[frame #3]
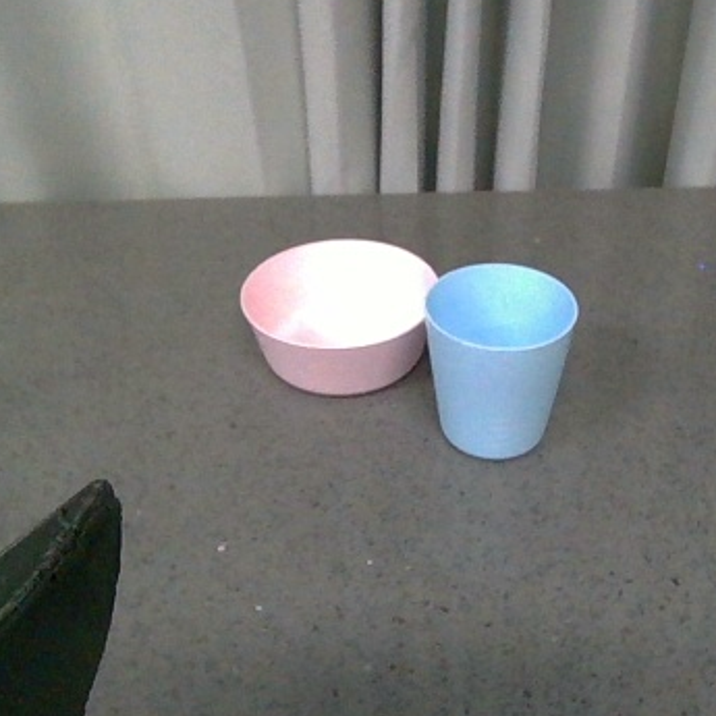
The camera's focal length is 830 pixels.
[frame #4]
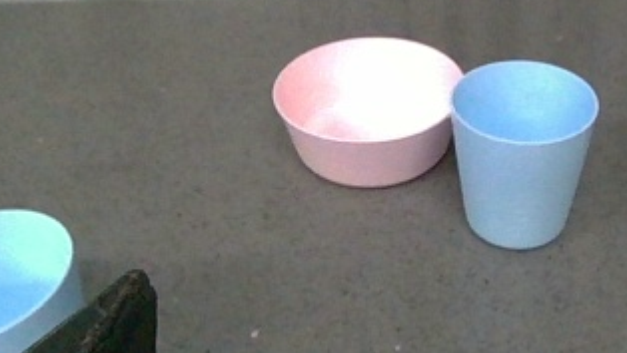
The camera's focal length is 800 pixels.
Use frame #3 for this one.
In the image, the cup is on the right.
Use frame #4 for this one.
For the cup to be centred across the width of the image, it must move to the left.
